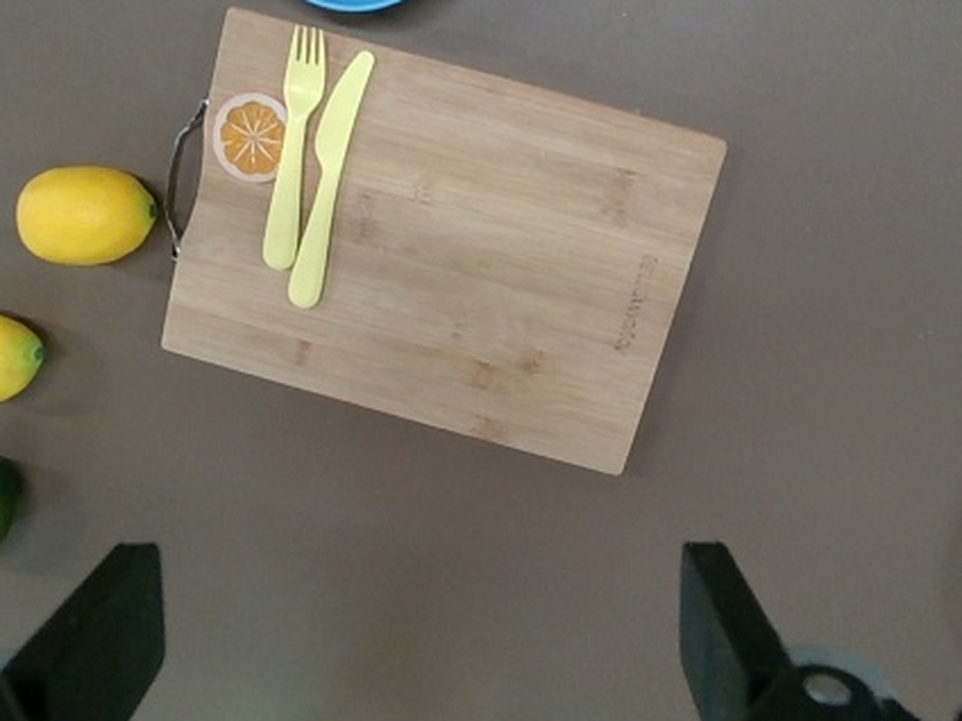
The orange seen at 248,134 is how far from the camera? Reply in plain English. In this image, the depth of the orange seen at 248,134 is roughly 57.0 cm.
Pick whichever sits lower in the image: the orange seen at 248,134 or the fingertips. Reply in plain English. In the image, the fingertips appear lower than the orange seen at 248,134.
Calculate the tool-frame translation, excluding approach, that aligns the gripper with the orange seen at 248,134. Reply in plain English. Aligning the claw with the orange seen at 248,134 in the tool frame takes 14.0 cm to the left and 8.8 cm up.
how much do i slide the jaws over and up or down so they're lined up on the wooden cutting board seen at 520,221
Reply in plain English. Before approaching the wooden cutting board seen at 520,221, the arm must first move 3.6 cm to the right and 3.2 cm up.
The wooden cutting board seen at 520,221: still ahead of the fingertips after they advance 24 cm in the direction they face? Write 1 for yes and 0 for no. 1
